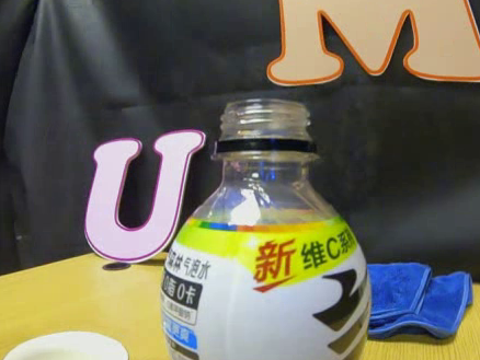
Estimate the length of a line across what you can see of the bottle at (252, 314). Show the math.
Real span ≈ 6.0 cm
Edge pixels: (162, 314), (368, 314)
Span in pixels = 368 − 162 = 206 px
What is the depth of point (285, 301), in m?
0.09
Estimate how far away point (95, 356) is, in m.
0.21
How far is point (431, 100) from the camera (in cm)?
47.9
